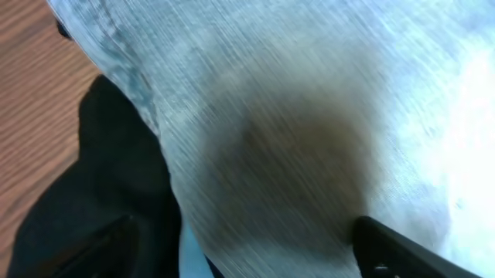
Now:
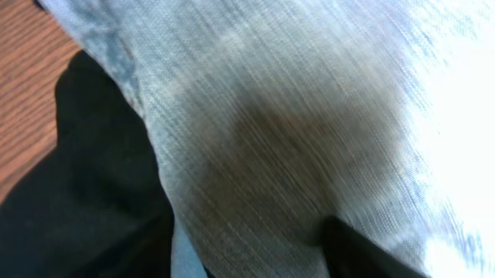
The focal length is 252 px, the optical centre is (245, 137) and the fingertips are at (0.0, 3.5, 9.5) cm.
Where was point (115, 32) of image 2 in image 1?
[137, 69]
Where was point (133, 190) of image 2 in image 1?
[145, 194]
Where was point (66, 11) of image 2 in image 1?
[95, 48]
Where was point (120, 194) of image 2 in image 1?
[134, 198]
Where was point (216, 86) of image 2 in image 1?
[218, 115]
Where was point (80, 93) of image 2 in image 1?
[101, 110]
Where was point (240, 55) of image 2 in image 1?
[236, 90]
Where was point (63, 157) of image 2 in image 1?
[86, 166]
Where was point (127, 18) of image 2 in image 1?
[148, 61]
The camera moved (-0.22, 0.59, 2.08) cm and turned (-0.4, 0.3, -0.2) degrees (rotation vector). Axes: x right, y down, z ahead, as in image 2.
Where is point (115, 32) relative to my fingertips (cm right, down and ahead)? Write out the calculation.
Same point in image 1: (137, 69)
Lens distortion: small
Without the rotation = (137, 69) rotated by (0.4, -0.3, 0.2) degrees = (135, 67)
Shift in y = 67 - 32 = 35 px
Pixels from centre = 67 - 137 = -70 px
Depth = (focal length · move down - pixels from centre · move ahead) / shift = (252 · 0.59 - (-70) · 2.08) / 35 = (148.68 - (-145.6)) / 35 = 294.28 / 35 = 8.4 cm
Right of the camera = (x - centre x) · depth / focal length = (115 - 245) · 8.4 / 252 = -4.3 cm
Down from the camera = (y - centre y) · depth / focal length = (32 - 137) · 8.4 / 252 = -3.5 cm
Offset = (right, down, depth) - fingertips = (-4.3, -3.5, 8.4) - (0.0, 3.5, 9.5) = (-4.3, -7.0, -1.1) cm
Is that point where the fingertips would close? no
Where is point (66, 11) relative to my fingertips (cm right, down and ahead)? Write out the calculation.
Same point in image 1: (95, 48)
Lens distortion: small
Without the rotation = (95, 48) rotated by (0.4, -0.3, 0.2) degrees = (93, 45)
Shift in y = 45 - 11 = 34 px
Pixels from centre = 45 - 137 = -92 px
Depth = (focal length · move down - pixels from centre · move ahead) / shift = (252 · 0.59 - (-92) · 2.08) / 34 = (148.68 - (-191.36)) / 34 = 340.04 / 34 = 10.0 cm
Right of the camera = (x - centre x) · depth / focal length = (66 - 245) · 10.0 / 252 = -7.1 cm
Down from the camera = (y - centre y) · depth / focal length = (11 - 137) · 10.0 / 252 = -5.0 cm
Offset = (right, down, depth) - fingertips = (-7.1, -5.0, 10.0) - (0.0, 3.5, 9.5) = (-7.1, -8.5, 0.5) cm
Is that point where the fingertips would close? no
